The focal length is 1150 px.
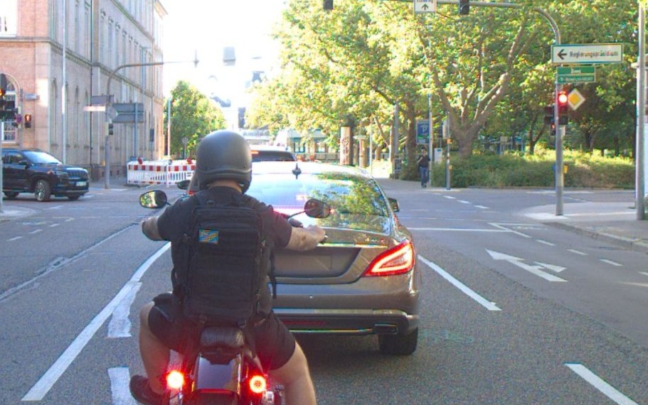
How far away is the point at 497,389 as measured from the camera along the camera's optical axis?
7757 millimetres

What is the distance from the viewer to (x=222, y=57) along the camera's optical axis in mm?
51438

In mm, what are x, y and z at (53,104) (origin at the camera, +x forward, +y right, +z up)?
(50008, -11891, 4096)

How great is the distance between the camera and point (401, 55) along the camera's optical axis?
58.4m

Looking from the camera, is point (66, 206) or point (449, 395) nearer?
point (449, 395)

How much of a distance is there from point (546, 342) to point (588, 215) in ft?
68.3

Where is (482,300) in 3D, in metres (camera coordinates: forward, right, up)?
(12.33, 1.68, -0.99)

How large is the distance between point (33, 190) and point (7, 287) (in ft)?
79.1

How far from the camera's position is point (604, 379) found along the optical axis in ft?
26.5

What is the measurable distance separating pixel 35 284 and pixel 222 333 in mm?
9612

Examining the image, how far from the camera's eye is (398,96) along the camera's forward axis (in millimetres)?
69165

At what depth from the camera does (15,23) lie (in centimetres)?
4810

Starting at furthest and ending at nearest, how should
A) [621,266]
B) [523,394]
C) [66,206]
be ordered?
[66,206], [621,266], [523,394]

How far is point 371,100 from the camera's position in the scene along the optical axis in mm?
74472

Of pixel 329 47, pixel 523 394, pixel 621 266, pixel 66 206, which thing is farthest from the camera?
pixel 329 47

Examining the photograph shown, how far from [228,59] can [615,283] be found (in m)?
38.6

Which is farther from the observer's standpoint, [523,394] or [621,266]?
[621,266]

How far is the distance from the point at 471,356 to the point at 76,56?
4742 cm

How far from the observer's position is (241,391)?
4.24 metres

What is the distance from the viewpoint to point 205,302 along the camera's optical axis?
4.89 meters

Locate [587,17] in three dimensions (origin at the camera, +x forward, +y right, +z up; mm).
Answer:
(49540, 11333, 7597)

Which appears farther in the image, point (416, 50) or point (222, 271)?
point (416, 50)

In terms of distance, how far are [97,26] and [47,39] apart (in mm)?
12709
